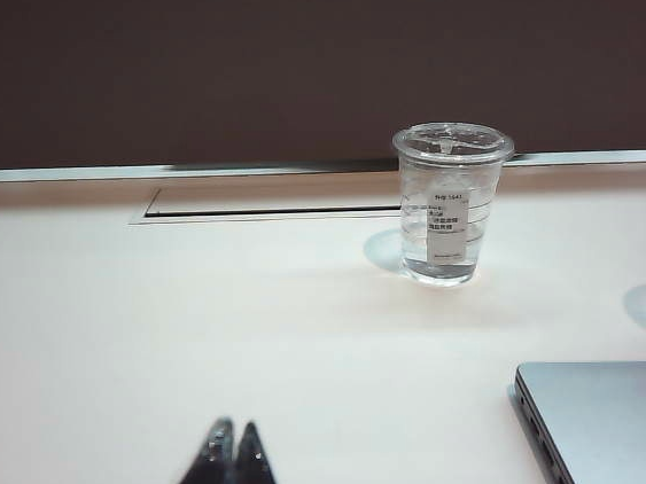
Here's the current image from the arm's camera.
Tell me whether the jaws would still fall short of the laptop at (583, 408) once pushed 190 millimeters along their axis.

No

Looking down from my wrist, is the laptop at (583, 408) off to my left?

No

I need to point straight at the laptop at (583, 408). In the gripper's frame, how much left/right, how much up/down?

177 millimeters right, then 154 millimeters down

